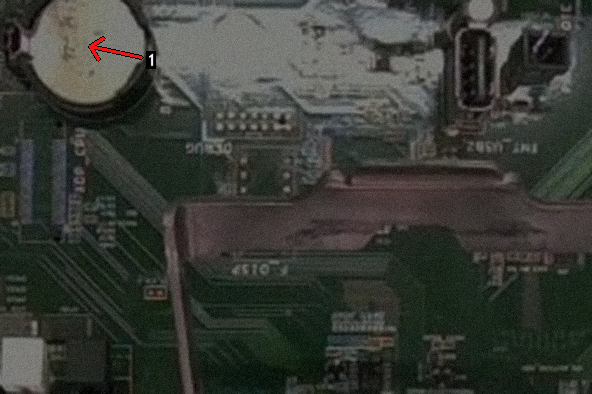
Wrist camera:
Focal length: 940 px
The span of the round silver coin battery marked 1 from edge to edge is 25 mm.
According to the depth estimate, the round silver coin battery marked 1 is 158 mm from the camera.
